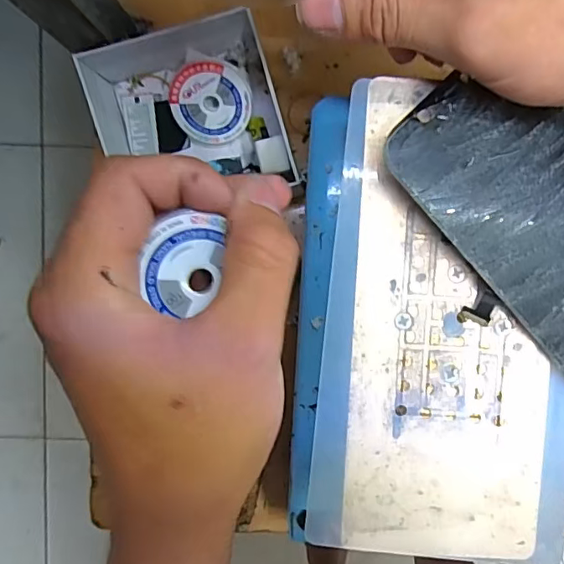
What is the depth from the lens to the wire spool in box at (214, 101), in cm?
30.5
